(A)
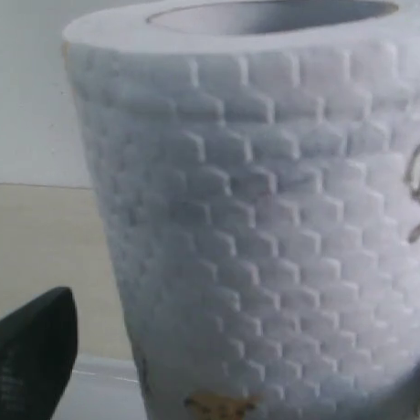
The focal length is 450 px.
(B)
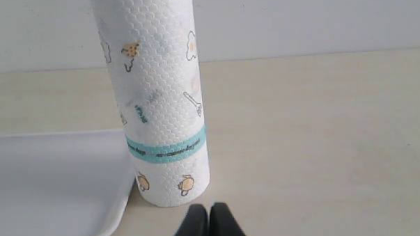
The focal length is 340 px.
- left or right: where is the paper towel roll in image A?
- right
